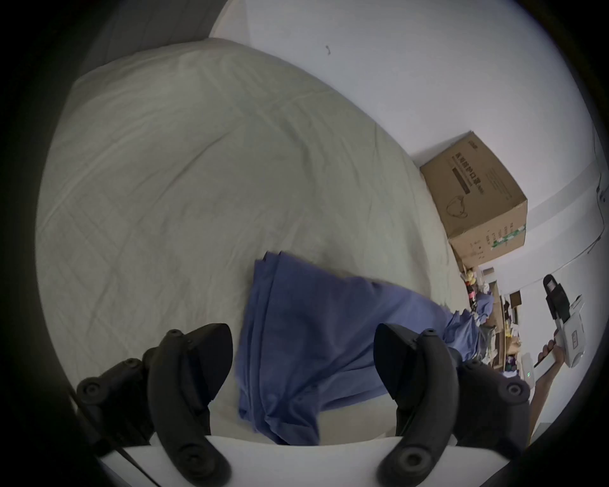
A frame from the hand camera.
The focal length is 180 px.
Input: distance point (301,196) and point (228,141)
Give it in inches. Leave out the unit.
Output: 4.8
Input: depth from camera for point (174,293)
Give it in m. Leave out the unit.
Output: 0.112
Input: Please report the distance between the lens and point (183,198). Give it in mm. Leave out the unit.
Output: 141
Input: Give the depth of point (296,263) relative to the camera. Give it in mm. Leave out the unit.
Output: 175
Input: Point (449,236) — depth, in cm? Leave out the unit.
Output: 71.5
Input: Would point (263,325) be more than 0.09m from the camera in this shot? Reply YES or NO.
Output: YES
